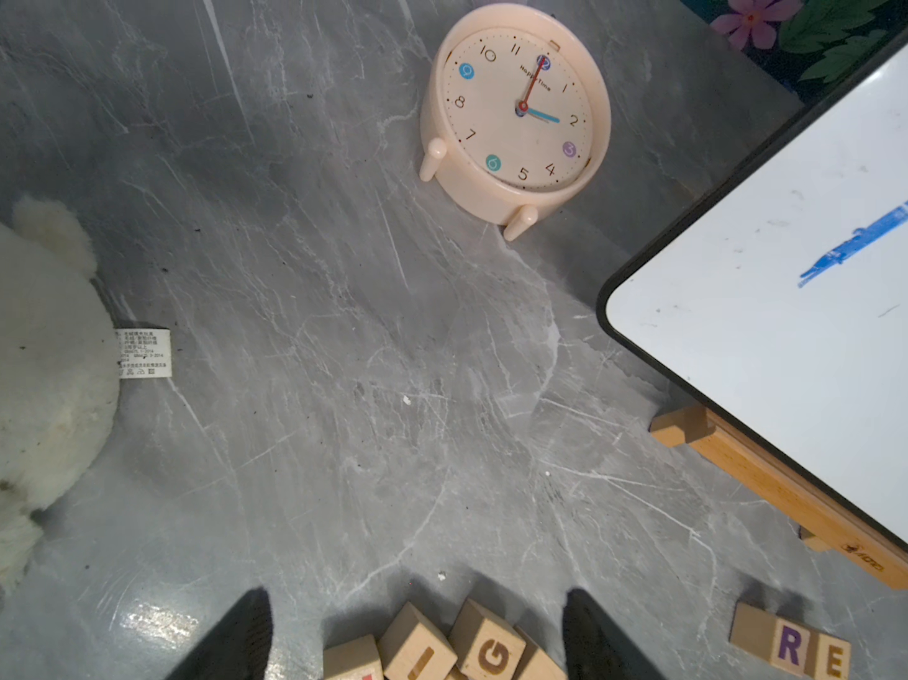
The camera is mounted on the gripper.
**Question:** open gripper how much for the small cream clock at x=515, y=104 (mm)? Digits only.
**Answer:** 120

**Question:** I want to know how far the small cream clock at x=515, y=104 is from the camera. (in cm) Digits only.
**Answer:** 26.9

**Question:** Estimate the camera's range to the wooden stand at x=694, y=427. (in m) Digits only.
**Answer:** 0.260

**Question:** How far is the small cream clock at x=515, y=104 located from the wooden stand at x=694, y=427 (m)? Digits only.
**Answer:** 0.224

